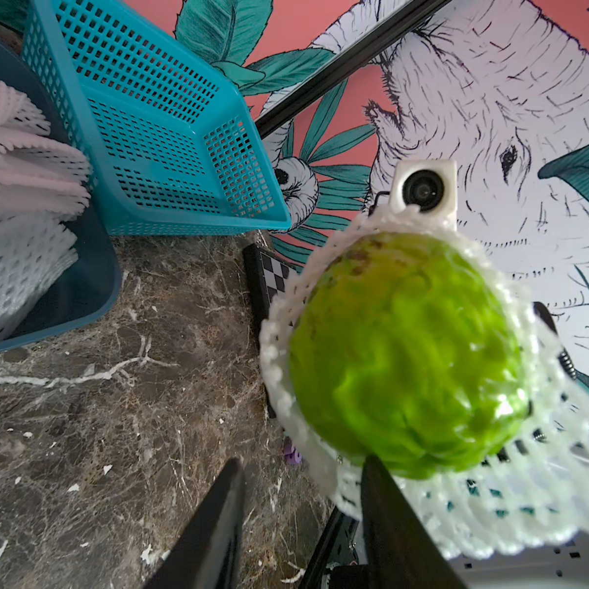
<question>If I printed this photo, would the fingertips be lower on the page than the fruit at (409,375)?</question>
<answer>Yep.</answer>
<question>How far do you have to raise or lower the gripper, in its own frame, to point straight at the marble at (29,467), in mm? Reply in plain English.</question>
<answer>The TCP, moving up or down in the gripper's own frame to center on the marble at (29,467), needs to go 137 millimeters down.</answer>
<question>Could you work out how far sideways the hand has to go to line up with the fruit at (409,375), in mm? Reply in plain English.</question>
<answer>Measured sideways from the fingers, the position of the fruit at (409,375) is 26 millimeters right.</answer>
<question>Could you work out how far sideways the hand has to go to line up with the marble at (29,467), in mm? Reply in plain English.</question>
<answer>Measured sideways from the fingers, the position of the marble at (29,467) is 203 millimeters left.</answer>
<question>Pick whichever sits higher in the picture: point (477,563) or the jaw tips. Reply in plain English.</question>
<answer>The jaw tips are higher in the picture.</answer>
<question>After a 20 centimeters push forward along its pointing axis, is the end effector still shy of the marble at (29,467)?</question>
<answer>nope</answer>
